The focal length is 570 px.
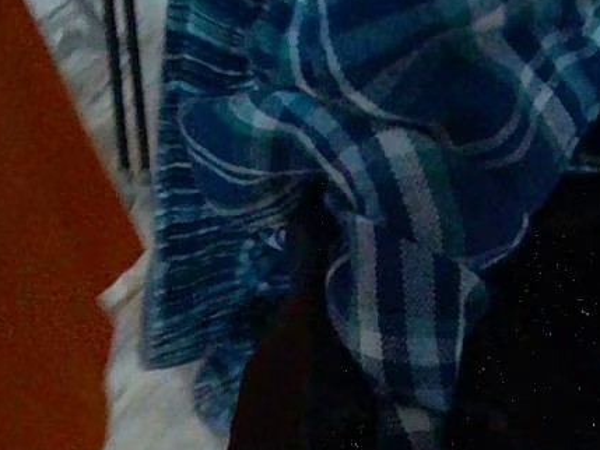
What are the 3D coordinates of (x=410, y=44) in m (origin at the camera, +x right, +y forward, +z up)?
(0.011, 0.057, 0.018)

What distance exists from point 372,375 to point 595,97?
4.0cm

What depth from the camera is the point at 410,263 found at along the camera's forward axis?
0.189ft

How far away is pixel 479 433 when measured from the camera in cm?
5.6

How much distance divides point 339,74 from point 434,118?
0.011 metres

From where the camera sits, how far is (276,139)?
0.068m

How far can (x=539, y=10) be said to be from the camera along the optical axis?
0.058 meters

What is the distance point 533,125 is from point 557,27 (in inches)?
0.44

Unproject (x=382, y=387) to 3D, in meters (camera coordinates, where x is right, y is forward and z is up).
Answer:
(0.009, 0.059, -0.017)

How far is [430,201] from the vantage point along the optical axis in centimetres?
5.7

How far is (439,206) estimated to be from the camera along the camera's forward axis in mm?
57

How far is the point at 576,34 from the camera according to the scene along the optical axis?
6.1 cm

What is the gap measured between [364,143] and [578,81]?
0.025 metres

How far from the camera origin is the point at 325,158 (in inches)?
2.41

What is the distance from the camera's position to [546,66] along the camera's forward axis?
6.0 cm

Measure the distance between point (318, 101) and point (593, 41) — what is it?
1.23 inches

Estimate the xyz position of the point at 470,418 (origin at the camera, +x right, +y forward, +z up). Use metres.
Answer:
(0.017, 0.057, -0.020)
